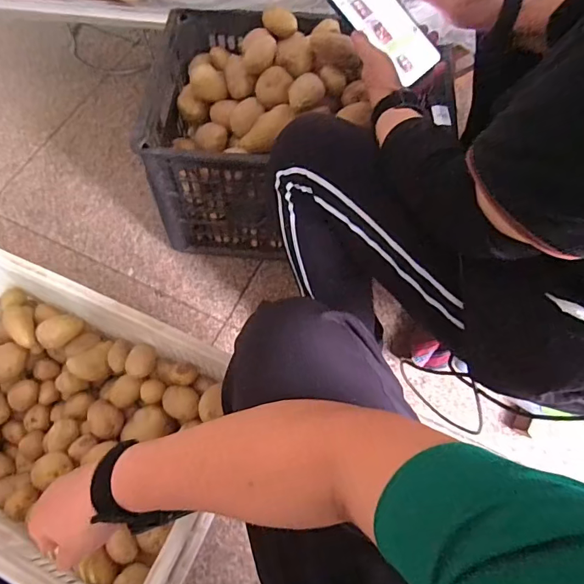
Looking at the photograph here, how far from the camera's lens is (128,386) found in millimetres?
616

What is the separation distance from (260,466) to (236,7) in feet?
2.59

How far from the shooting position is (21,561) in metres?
0.45

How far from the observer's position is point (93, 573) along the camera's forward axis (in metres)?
0.48

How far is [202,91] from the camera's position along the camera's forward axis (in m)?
0.77

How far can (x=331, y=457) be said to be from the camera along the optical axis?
10.93 inches

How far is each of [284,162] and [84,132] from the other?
728 mm

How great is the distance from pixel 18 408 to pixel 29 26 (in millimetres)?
1094

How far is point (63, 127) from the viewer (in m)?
1.06

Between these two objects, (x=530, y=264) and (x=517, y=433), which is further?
(x=517, y=433)

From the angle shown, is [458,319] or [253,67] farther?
[253,67]

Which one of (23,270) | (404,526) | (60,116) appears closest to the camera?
(404,526)

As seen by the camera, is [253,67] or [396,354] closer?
[253,67]

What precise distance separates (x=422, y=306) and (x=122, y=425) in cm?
44.6

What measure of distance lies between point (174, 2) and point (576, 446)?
102.2 centimetres

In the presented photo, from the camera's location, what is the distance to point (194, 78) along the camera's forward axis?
2.501 feet

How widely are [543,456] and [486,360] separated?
41.8 cm

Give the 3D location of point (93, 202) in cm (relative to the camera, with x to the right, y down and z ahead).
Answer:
(-44.8, -20.0, 97.1)

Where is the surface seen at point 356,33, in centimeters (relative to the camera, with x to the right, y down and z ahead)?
(8.1, -33.1, 58.3)

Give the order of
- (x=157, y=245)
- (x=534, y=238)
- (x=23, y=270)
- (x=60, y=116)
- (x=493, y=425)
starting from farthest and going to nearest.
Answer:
(x=60, y=116) → (x=157, y=245) → (x=493, y=425) → (x=23, y=270) → (x=534, y=238)

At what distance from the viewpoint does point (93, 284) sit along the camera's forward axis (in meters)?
0.88

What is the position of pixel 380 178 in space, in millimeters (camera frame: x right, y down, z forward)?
(99, -129, 515)

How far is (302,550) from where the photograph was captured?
1.260ft
